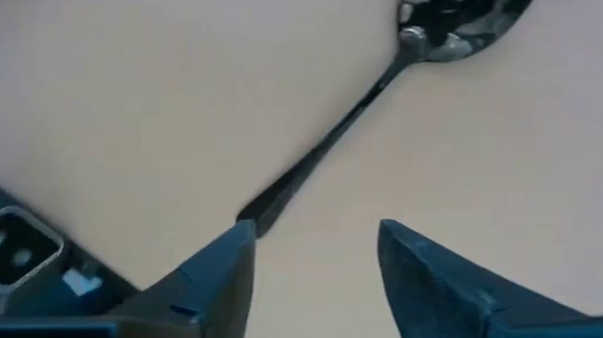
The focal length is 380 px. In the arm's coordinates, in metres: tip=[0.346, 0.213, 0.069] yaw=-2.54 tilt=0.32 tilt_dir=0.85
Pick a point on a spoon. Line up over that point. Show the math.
Spoon: at (432, 39)
Where the gripper would land: (362, 151)
Offset right in the picture: about 0.023 m
Offset up in the picture: about 0.050 m
Picture right, in the arm's axes = (cos(yaw), sin(yaw)) = (cos(-2.54), sin(-2.54)) = (-0.824, -0.566)
Picture up, in the arm's axes = (-sin(yaw), cos(yaw)) = (0.566, -0.824)
Move = offset right * picture right + offset up * picture up = 0.023 * (-0.824, -0.566) + 0.050 * (0.566, -0.824) = (0.009, -0.054) m
New position = tip + move = (0.346, 0.213) + (0.009, -0.054) = (0.355, 0.159) m
Length of the move = sqrt(0.009^2 + (-0.054)^2) = 0.055 m
Lined up before the move (within 0.02 m)? 0.055 >= 0.02, so no
